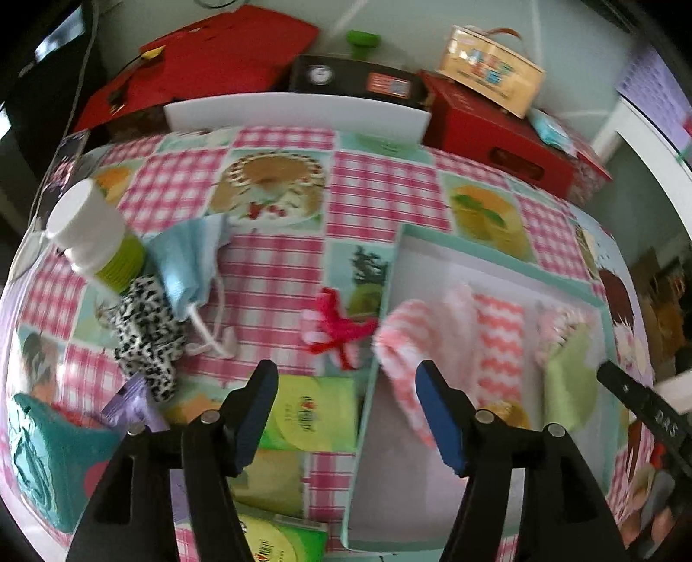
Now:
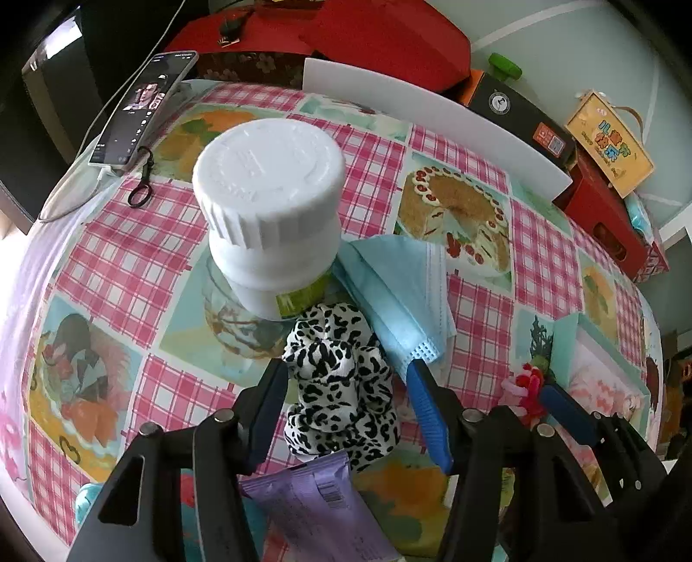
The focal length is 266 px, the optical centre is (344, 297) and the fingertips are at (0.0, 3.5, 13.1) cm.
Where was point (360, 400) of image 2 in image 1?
[146, 334]
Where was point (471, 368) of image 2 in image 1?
[268, 307]
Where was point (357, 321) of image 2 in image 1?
[151, 283]
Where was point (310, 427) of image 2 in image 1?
[120, 356]
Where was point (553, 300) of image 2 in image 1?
[392, 226]
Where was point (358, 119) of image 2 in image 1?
[195, 142]
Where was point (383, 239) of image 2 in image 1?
[179, 225]
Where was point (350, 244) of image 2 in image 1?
[159, 236]
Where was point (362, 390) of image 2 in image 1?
[151, 328]
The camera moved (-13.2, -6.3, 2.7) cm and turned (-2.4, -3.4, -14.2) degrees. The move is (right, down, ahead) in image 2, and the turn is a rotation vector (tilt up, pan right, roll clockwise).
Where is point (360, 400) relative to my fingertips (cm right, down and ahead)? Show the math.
Match in image 1: (146, 334)
Lens distortion: too large to triangulate
Depth by eye: about 12.1 cm
Right of the camera: about 0.7 cm
Down from the camera: about 5.0 cm
From the fingertips = (right, down, depth) - fingertips = (0.7, 5.0, 12.1) - (0.0, 3.5, 13.1) = (0.7, 1.5, -1.0) cm
Between the fingers? maybe
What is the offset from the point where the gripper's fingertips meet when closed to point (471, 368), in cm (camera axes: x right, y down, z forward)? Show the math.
Match in image 1: (268, 307)
Lens distortion: too large to triangulate
Depth by eye: about 16.6 cm
Right of the camera: about 8.8 cm
Down from the camera: about 4.9 cm
From the fingertips = (right, down, depth) - fingertips = (8.8, 4.9, 16.6) - (0.0, 3.5, 13.1) = (8.8, 1.4, 3.5) cm
Between the fingers? no
